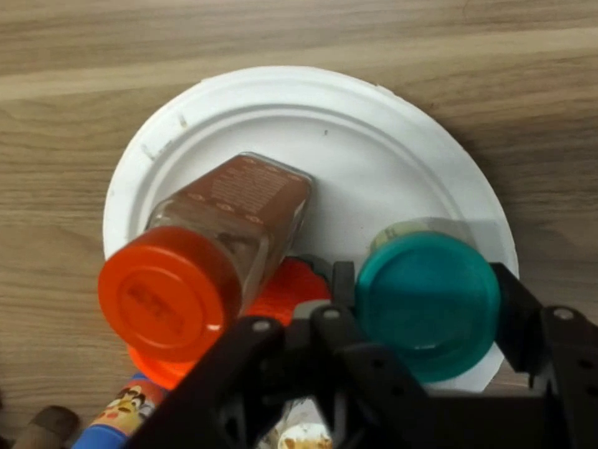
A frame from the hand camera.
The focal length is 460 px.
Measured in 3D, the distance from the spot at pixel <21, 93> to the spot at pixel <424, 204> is 0.222 m.
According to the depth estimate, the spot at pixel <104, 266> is 0.147 m from the camera.
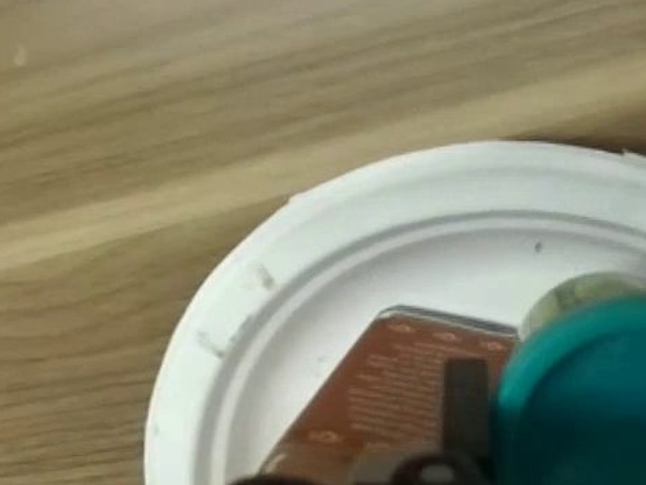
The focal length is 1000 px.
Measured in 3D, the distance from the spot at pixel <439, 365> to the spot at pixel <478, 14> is 0.080 m.
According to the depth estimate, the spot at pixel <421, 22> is 0.233 m from the camera.
